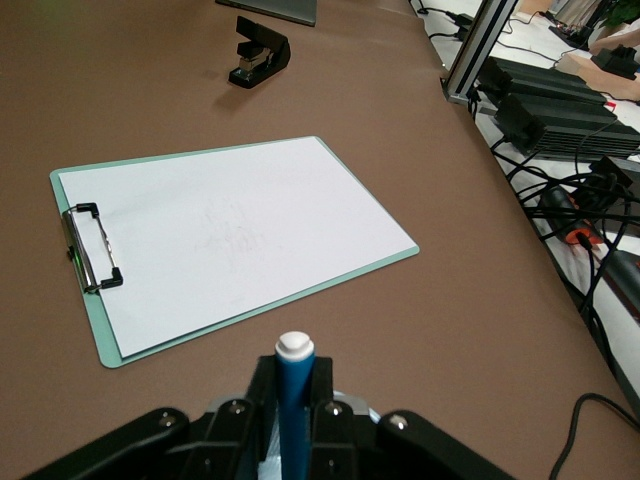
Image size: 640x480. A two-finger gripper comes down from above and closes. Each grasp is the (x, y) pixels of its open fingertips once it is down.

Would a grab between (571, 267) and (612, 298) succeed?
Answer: Yes

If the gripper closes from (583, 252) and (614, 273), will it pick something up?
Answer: No

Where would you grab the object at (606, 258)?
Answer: [[573, 266], [612, 279]]

